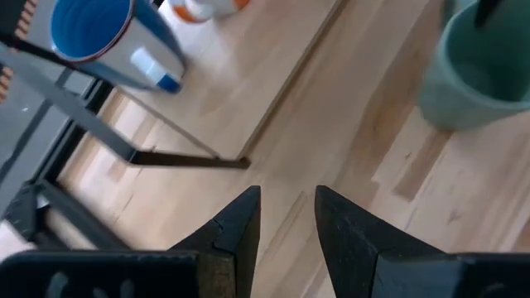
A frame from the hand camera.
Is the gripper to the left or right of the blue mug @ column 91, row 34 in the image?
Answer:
Right
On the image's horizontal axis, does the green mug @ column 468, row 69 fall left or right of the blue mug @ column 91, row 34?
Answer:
Right
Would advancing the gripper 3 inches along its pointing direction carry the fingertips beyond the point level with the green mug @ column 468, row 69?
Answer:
No
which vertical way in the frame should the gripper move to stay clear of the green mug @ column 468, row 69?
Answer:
Down
